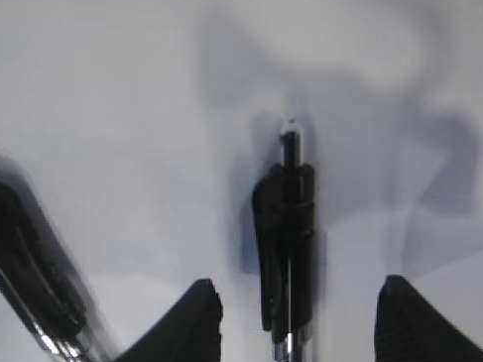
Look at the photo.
Tap the dark pen @ (x=15, y=257) on its left side, camera view. Does the dark pen @ (x=15, y=257) end up closer or farther, relative to the black pen @ (x=284, y=193)?
Options: closer | farther
=> closer
After rotating the image 360 degrees, does the dark pen @ (x=15, y=257) appear to the left of the black pen @ (x=284, y=193)?
Options: yes | no
=> yes
